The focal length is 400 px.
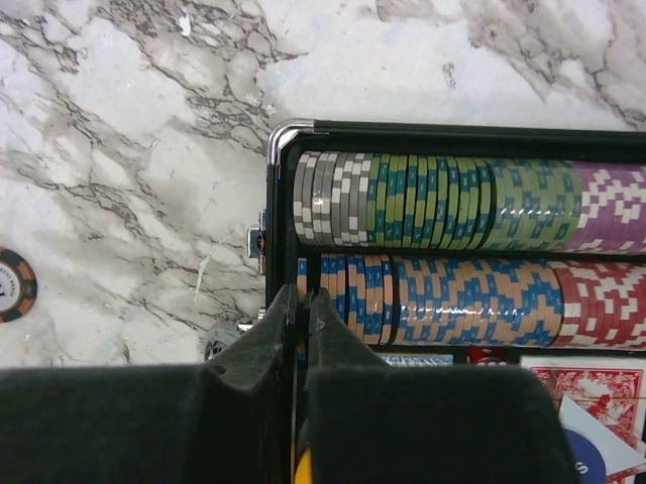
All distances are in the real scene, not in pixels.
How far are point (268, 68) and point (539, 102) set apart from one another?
13.3 cm

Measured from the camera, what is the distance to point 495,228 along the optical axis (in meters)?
0.155

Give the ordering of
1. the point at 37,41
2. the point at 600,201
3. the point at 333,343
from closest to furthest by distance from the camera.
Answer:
the point at 333,343, the point at 600,201, the point at 37,41

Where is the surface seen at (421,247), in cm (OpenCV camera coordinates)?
(4.1, 0.1, 17.2)

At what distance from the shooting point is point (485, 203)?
152mm

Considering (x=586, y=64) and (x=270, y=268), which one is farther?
(x=586, y=64)

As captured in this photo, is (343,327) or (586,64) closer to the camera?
(343,327)

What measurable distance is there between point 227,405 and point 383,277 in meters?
0.123

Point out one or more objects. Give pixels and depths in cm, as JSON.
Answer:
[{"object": "red card deck", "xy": [590, 394], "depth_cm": 18.7}]

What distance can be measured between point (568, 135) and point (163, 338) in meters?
0.214

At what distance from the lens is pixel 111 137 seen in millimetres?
192

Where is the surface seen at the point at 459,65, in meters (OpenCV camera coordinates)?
(0.064, -0.087, 0.190)

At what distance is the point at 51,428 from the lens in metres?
0.031

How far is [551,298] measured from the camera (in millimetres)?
160

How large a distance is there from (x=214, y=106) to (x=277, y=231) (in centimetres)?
7.6

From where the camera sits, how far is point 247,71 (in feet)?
0.619

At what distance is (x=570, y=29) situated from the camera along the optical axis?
188 millimetres

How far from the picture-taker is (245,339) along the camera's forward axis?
94mm
